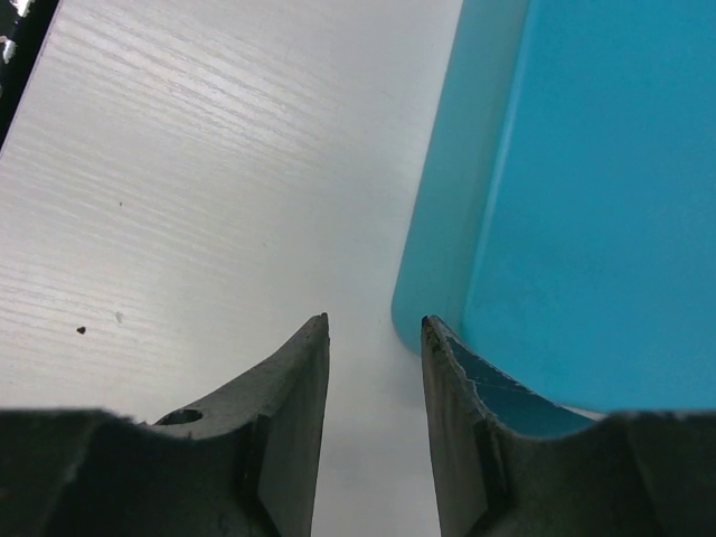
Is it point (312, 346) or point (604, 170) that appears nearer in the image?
point (312, 346)

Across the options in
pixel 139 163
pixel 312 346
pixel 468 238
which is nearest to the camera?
pixel 312 346

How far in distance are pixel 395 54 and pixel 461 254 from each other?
0.334 feet

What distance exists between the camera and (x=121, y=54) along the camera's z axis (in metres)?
0.178

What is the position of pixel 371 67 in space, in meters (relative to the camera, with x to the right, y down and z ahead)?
(0.006, -0.085, 0.205)

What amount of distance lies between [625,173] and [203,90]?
15.8 cm

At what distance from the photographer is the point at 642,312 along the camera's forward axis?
0.168 metres

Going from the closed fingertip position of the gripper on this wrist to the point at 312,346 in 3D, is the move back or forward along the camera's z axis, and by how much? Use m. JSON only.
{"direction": "back", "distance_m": 0.036}

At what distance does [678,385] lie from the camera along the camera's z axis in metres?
0.172

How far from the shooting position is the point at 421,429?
0.212m

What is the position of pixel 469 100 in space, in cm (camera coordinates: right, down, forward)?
(4.3, -6.4, 18.3)

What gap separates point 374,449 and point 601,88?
0.164 metres

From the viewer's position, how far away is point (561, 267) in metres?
0.159

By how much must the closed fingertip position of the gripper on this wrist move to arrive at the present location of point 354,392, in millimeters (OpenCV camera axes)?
(-7, 35, 54)

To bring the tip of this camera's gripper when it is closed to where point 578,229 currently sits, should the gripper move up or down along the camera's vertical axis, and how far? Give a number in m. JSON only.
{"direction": "up", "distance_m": 0.030}

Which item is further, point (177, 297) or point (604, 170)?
point (177, 297)

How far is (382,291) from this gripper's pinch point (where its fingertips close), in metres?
0.058

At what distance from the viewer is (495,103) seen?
162mm

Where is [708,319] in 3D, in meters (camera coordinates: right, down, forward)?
(0.134, 0.019, 0.177)

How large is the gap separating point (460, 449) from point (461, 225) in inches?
3.91

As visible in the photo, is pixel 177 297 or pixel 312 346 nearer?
pixel 312 346

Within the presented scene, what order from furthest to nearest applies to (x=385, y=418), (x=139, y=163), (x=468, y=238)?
(x=385, y=418) → (x=139, y=163) → (x=468, y=238)

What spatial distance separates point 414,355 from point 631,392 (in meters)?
0.085

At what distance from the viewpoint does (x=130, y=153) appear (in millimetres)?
179

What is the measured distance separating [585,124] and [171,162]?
14.8cm

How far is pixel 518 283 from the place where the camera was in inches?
6.08

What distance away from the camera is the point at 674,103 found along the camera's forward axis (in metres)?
0.171
